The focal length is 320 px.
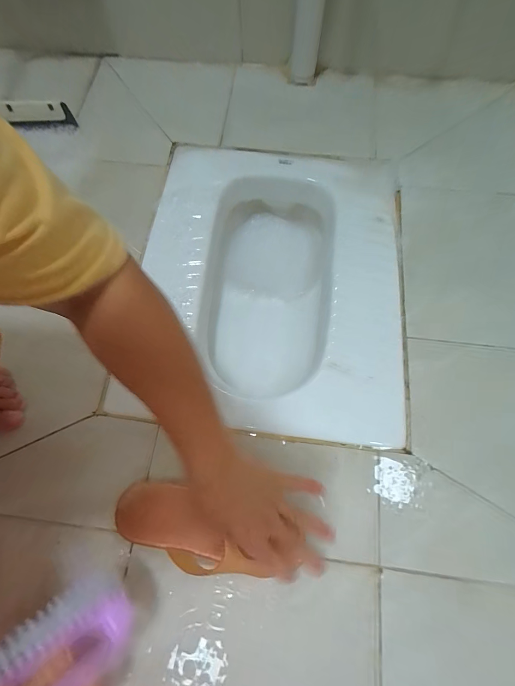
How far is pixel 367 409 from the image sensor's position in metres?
0.460

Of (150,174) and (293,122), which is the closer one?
(150,174)

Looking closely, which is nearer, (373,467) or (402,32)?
(373,467)

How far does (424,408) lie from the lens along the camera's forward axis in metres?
0.477

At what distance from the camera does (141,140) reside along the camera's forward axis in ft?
2.120

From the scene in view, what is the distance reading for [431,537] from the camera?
15.84 inches

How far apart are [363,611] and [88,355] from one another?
19.70 inches

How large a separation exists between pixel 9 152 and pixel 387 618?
1.788 ft

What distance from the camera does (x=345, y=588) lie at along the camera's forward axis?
15.13 inches

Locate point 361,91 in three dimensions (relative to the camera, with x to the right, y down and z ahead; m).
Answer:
(0.245, -0.593, 0.763)

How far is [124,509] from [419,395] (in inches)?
17.00

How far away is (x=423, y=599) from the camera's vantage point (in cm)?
37.8

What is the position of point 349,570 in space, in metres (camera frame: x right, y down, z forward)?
(0.112, 0.275, 0.391)

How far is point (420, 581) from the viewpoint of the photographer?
38.4 centimetres

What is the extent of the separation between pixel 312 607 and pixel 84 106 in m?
0.935

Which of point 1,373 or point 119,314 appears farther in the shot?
point 1,373

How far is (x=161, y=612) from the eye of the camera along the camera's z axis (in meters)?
0.373

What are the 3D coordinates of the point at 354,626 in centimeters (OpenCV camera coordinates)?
(11.1, 32.4, 37.0)

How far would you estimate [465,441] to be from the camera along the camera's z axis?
0.466 meters

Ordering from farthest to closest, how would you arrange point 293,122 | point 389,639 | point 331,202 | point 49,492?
point 293,122 > point 331,202 > point 49,492 > point 389,639

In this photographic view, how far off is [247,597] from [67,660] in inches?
7.33

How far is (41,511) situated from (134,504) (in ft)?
0.400

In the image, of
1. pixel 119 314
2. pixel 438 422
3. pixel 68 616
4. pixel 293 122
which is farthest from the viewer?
pixel 293 122
